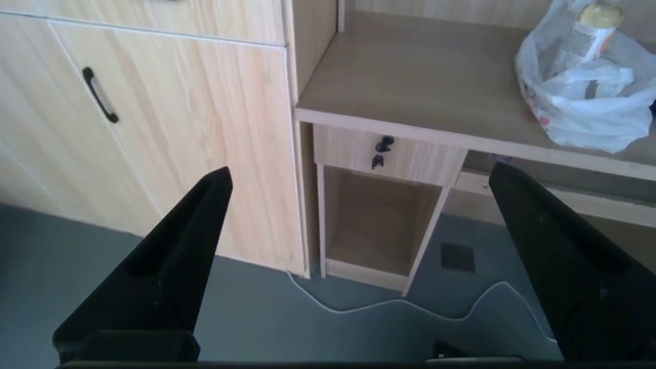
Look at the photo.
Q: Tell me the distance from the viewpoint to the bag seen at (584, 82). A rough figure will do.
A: 49cm
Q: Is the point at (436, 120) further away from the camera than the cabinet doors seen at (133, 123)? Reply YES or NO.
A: NO
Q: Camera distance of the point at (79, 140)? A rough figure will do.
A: 80cm
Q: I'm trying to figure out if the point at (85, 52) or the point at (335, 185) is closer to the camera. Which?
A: the point at (85, 52)
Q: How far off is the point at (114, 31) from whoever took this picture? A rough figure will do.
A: 56cm
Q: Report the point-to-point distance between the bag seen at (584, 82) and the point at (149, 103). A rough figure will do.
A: 73cm
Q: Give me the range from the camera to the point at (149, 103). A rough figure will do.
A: 66cm
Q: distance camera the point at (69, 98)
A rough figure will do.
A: 71cm
